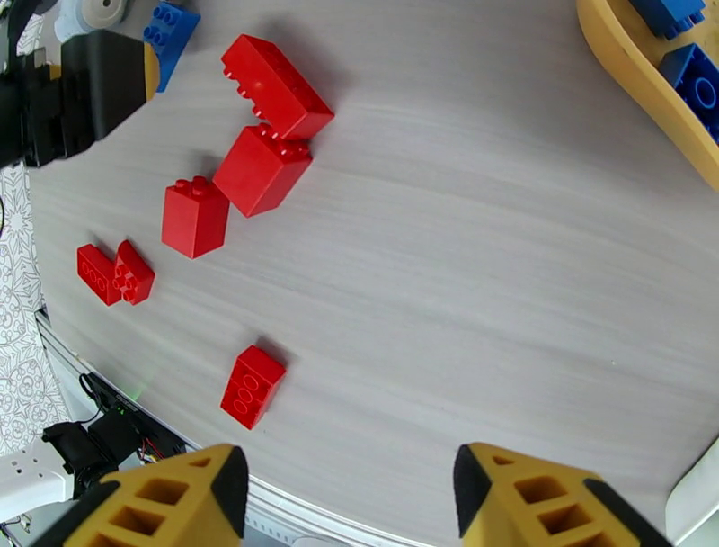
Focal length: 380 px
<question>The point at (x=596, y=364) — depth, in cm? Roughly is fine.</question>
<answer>About 18 cm.</answer>
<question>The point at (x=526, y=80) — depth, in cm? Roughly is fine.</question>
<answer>About 15 cm.</answer>
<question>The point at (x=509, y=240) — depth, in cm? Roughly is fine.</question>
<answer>About 18 cm.</answer>
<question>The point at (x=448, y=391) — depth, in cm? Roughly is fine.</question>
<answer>About 22 cm.</answer>
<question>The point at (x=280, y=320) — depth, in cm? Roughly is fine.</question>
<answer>About 25 cm.</answer>
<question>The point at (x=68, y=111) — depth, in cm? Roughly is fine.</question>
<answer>About 12 cm.</answer>
